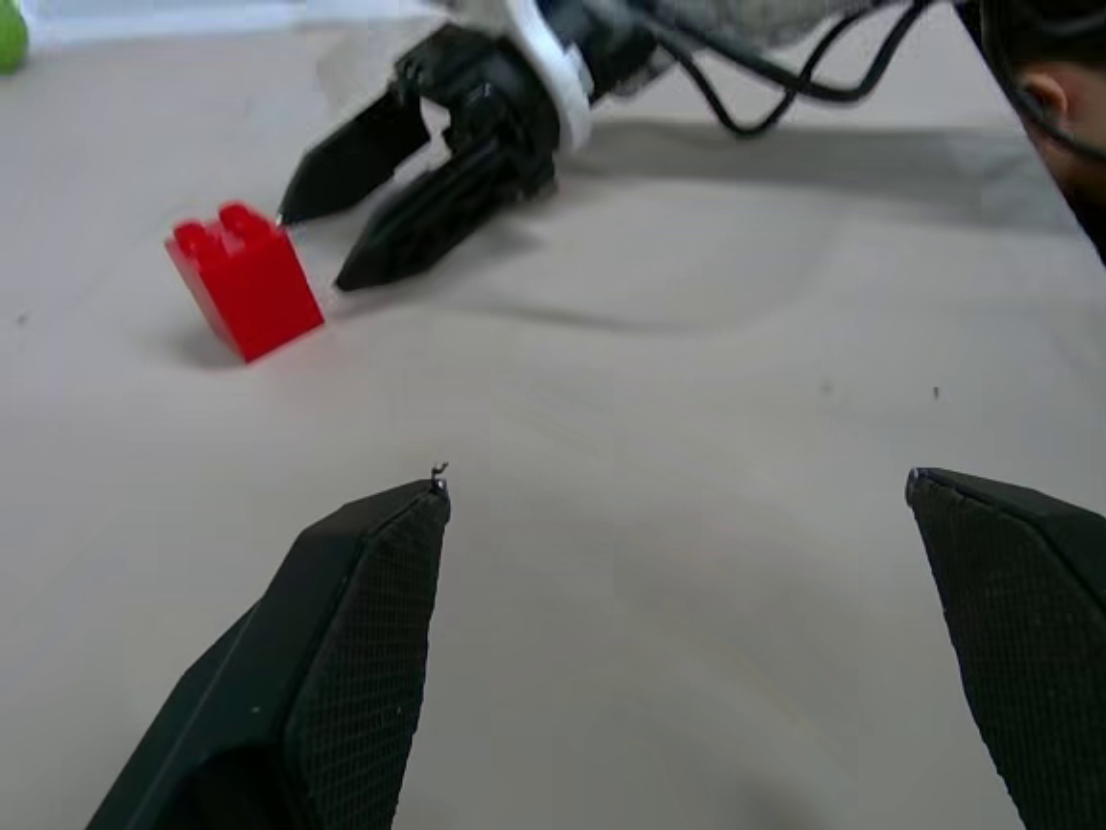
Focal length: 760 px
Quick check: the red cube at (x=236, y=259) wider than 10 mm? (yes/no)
Yes.
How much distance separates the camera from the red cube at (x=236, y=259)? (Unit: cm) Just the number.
23.7
